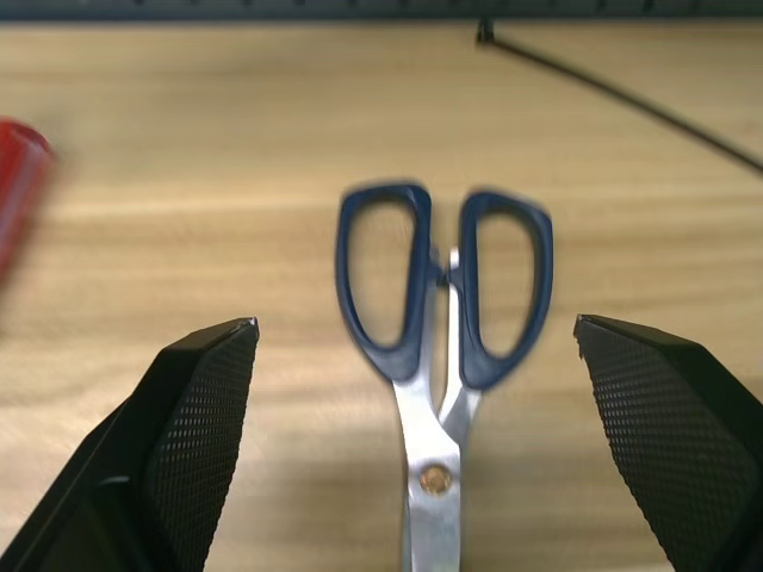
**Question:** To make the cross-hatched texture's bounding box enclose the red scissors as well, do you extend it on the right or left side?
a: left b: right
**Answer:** a

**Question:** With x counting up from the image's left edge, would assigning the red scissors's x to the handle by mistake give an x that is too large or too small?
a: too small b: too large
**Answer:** a

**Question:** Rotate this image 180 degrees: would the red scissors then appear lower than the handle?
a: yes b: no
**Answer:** a

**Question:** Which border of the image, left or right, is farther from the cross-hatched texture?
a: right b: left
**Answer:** b

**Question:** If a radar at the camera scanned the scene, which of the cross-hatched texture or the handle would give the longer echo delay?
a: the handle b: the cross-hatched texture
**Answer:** a

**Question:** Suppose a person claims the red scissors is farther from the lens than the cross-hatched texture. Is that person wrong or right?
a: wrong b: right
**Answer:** b

